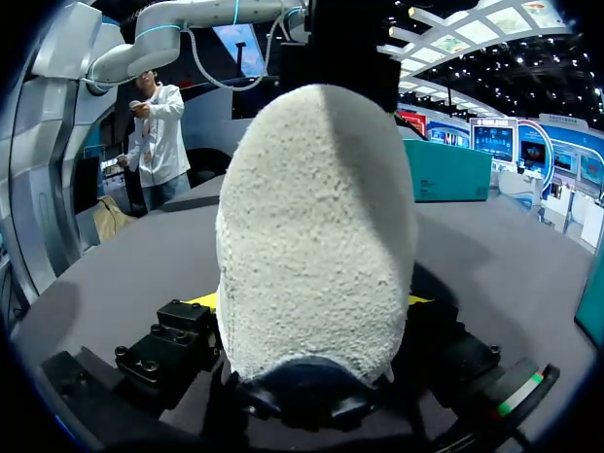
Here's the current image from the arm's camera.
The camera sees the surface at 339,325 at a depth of 5.1 cm.
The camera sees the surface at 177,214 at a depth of 37.6 cm.
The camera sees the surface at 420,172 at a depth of 38.2 cm.
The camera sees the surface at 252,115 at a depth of 230.3 cm.
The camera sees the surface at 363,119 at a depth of 5.5 cm.
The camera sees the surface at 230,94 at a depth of 214.6 cm.
